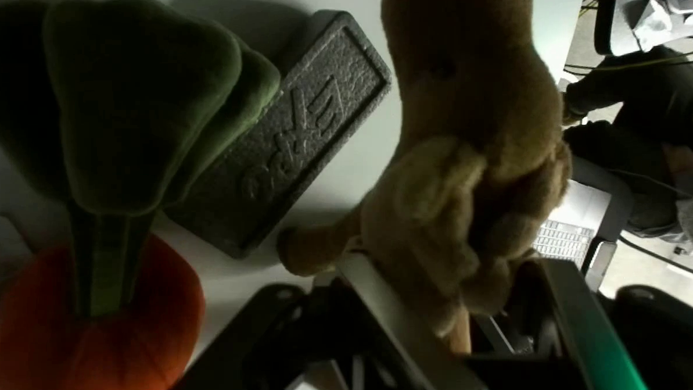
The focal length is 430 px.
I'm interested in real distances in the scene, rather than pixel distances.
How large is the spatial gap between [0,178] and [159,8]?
0.099 meters

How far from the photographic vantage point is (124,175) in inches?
5.87

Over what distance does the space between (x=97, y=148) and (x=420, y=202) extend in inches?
4.40

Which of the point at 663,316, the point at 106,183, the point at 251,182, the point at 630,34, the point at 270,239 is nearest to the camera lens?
the point at 663,316

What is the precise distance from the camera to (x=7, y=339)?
6.10 inches

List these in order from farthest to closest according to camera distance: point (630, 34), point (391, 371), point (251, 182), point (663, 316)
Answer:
point (630, 34)
point (251, 182)
point (663, 316)
point (391, 371)

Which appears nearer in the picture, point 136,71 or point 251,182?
point 136,71

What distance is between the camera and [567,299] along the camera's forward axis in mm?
119

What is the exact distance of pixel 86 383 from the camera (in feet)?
0.507

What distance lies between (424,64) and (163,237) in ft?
0.526

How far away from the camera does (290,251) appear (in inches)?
9.66

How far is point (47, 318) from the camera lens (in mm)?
156

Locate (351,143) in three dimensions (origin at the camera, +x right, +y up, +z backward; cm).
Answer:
(0.3, 3.1, -25.7)

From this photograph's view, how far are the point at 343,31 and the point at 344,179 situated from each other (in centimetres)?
9.1

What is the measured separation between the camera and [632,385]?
2.92 inches

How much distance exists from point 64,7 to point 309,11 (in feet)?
0.356

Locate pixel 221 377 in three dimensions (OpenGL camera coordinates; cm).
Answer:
(-2.5, -3.7, -8.5)

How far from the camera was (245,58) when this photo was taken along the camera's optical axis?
0.580ft

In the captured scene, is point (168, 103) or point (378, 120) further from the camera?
point (378, 120)

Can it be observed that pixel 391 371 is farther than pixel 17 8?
No

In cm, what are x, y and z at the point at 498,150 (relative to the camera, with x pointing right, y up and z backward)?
(4.3, 1.3, -11.9)

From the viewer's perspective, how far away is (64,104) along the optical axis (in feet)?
0.490
